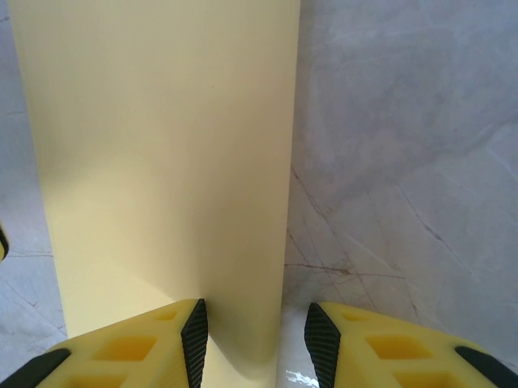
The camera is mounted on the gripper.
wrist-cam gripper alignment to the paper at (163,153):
Left by 28 millimetres, up by 43 millimetres.
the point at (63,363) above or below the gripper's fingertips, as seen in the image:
Below.
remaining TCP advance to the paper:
18 millimetres.
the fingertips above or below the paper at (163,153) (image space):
Below.
